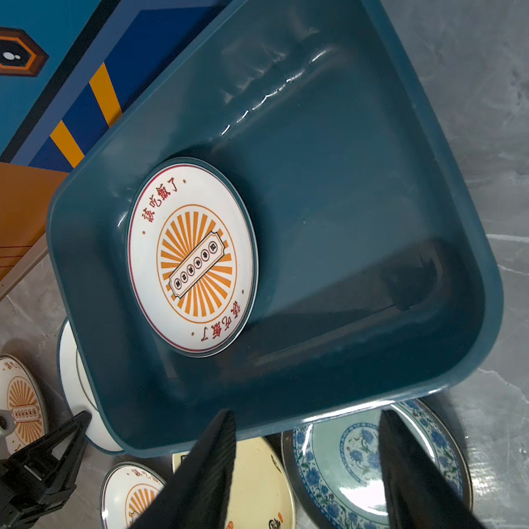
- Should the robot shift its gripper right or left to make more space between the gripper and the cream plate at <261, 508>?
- Right.
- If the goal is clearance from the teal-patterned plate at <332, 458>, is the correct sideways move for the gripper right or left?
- Left.
